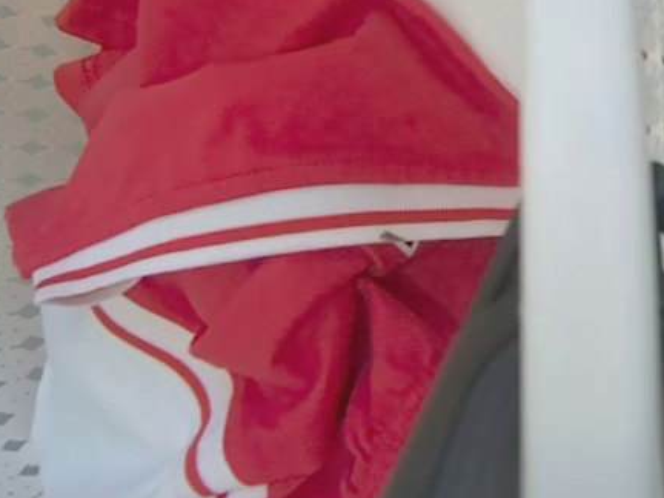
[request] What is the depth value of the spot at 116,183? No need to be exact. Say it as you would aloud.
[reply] nineteen centimetres
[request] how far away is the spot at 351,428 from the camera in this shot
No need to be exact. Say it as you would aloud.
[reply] eighteen centimetres
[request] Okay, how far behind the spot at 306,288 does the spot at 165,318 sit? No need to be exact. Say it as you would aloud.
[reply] three centimetres
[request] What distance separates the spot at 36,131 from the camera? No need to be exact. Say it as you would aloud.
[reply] twenty-nine centimetres
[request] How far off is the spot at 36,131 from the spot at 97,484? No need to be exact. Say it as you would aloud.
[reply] twelve centimetres
